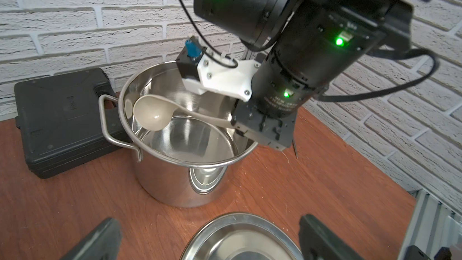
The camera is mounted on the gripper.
Left or right: where is the pot seen at (167,173) relative to the jaws? Answer in a sentence.
Measured against the claw, the pot seen at (167,173) lies left.
how far in front of the tool tip is the pot seen at (167,173), along the approach
Answer in a sentence.
Along the gripper's pointing direction, the pot seen at (167,173) lies ahead of the fingertips by 163 mm.
